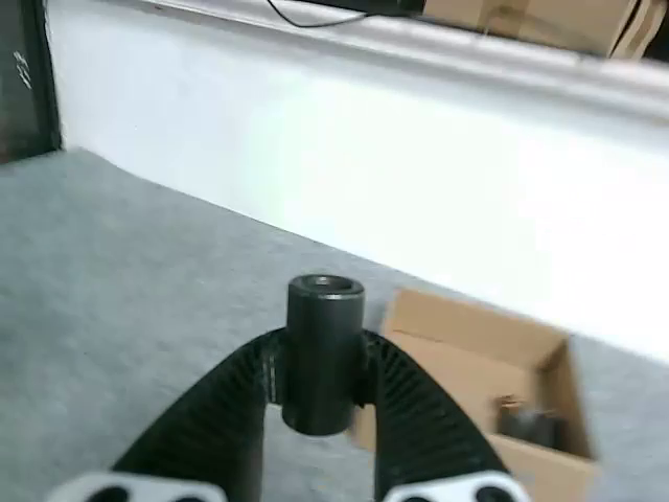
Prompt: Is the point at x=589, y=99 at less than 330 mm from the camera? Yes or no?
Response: no

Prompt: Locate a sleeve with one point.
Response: x=323, y=351

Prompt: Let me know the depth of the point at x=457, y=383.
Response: 410 mm

